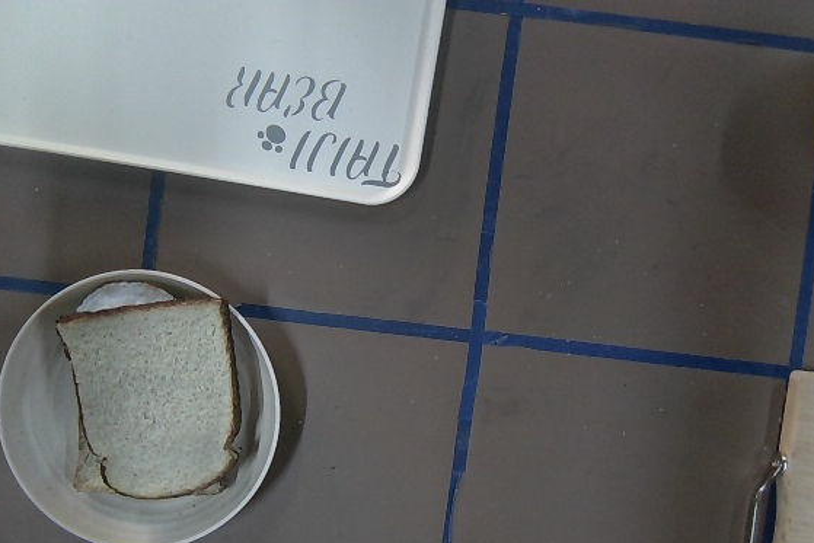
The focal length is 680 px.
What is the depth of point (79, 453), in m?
0.49
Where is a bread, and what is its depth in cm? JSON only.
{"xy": [153, 371], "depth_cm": 46.2}
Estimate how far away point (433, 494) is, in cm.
50.7
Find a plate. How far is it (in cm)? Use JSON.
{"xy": [37, 403], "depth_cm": 49.5}
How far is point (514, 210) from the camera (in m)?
0.50
